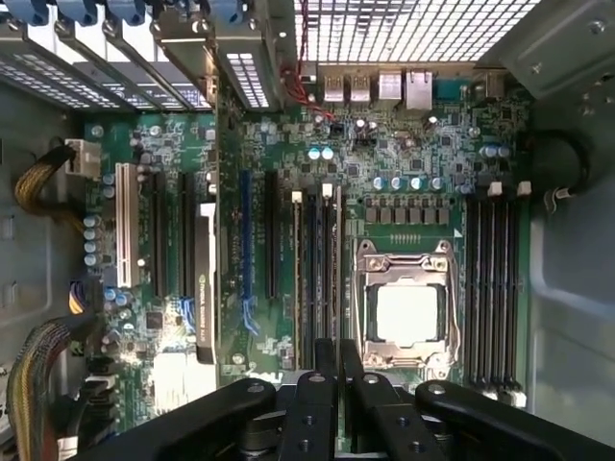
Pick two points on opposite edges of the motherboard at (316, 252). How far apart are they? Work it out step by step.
True span ≈ 31.6 cm
Endpoints: (86, 263), (527, 243)
Span in pixels = √((527 − 86)² + (263 − 243)²) = 441 px
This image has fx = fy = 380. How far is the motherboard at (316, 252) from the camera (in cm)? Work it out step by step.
Depth = focal length × true span ÷ span in pixels = 380 × 31.6 ÷ 441 = 27.2 cm
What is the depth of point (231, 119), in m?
0.223
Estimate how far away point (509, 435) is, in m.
0.081
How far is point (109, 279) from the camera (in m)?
0.268
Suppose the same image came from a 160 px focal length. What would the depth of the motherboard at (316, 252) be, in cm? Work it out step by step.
Depth = focal length × true span ÷ span in pixels = 160 × 31.6 ÷ 441 = 11.5 cm
